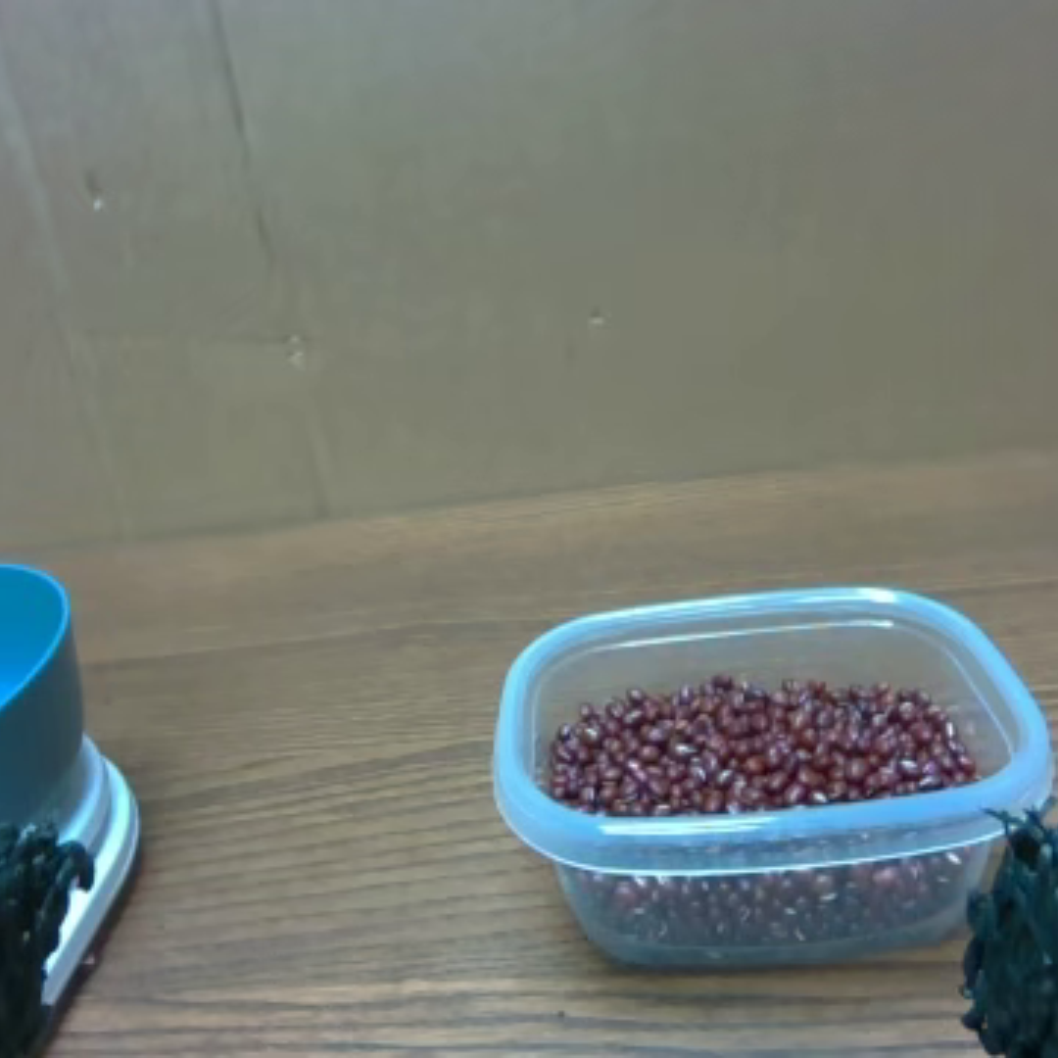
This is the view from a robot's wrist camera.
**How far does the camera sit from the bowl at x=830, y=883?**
25.4 centimetres.

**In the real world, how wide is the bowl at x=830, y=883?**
14.8 centimetres.

